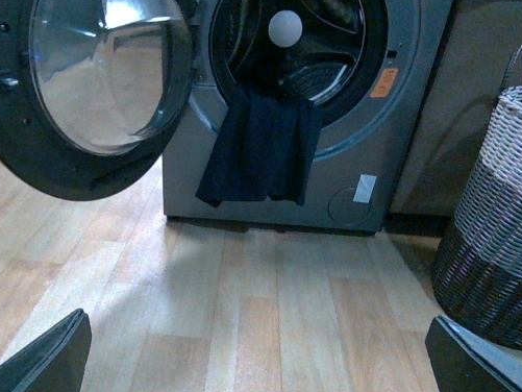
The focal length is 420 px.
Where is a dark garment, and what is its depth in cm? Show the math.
Position in the image: (264, 150)
Edges: (215, 142), (311, 165)
Size in pixels = sqrt((311 - 215)**2 + (165 - 142)**2) = 99 px
True size ~ 22.6 cm
Distance = focal length * true size / size in pixels = 420 * 22.6 / 99 = 95.9 cm
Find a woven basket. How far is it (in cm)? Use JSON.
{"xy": [491, 274], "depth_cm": 83.4}
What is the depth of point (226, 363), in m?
0.782
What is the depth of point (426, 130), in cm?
98.5
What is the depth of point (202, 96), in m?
0.958
